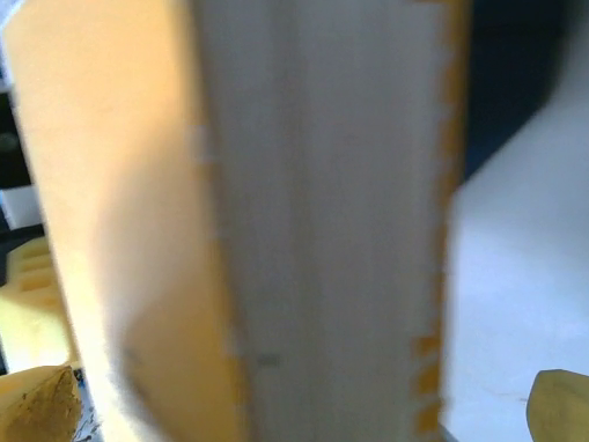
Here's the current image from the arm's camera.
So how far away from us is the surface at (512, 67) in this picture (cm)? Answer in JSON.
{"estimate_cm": 22.9}
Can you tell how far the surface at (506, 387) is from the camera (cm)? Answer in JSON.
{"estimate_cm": 27.1}
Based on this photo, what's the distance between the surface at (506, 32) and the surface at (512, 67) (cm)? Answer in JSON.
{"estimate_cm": 2.0}
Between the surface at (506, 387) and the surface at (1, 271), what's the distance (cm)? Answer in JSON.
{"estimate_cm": 27.0}
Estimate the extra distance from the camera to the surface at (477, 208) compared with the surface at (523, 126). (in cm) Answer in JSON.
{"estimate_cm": 4.7}
